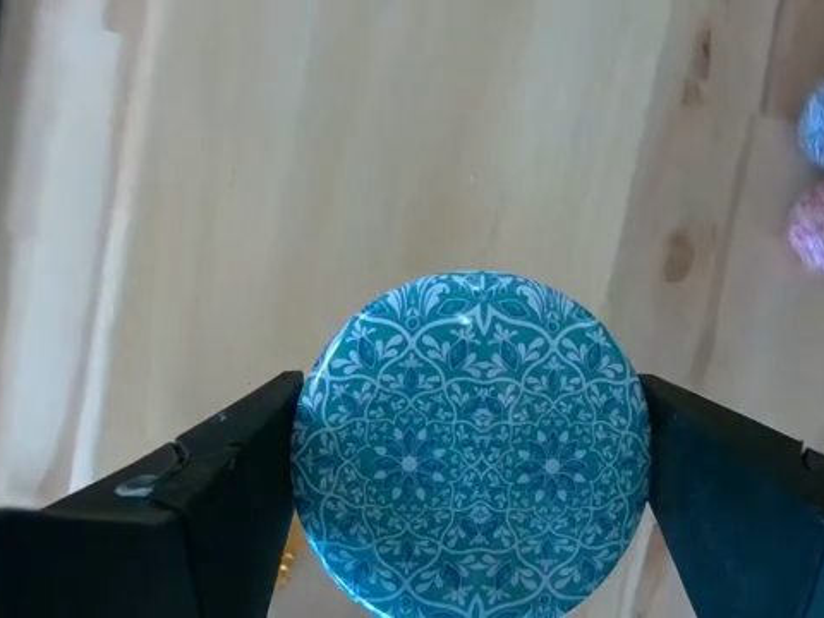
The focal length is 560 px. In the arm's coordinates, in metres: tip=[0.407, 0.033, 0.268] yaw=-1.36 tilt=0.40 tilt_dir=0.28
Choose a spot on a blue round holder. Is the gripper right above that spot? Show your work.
Blue round holder: pixel (471, 440)
Where the gripper would land: (471, 410)
Gap right in the image ≈ -0.001 m
Gap up in the image ≈ -0.002 m
Image right, in the arm's axes = (cos(yaw), sin(yaw)) = (cos(-1.36), sin(-1.36)) = (0.209, -0.978)
Image up, in the arm's axes = (-sin(yaw), cos(yaw)) = (0.978, 0.209)
Move = gap right × image right + gap up × image up = -0.001 × (0.209, -0.978) + (-0.002) × (0.978, 0.209) = (-0.002, 0.001) m
Goal = tip + move = (0.407, 0.033) + (-0.002, 0.001) = (0.405, 0.034) m
Distance to move = √((-0.002)² + 0.001²) = 0.002 m
Lined up (within 0.02 m)? 0.002 < 0.02, so yes
